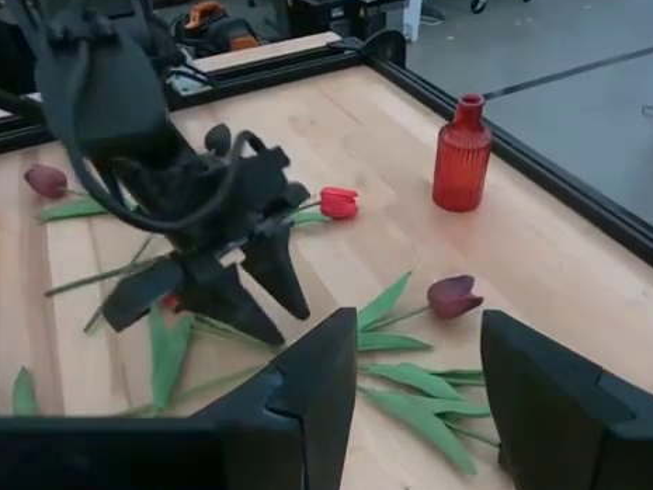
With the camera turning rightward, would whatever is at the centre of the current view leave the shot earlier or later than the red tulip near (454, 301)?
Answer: earlier
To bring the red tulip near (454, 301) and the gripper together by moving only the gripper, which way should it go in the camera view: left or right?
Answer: right
